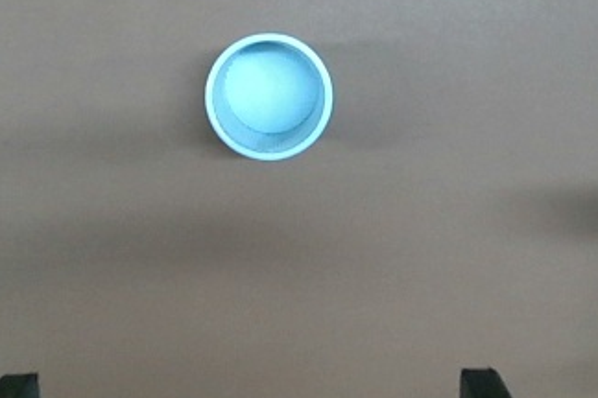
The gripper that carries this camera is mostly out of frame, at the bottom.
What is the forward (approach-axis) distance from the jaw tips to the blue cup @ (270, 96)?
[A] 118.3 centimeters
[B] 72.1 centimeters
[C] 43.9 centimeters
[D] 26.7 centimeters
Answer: [C] 43.9 centimeters
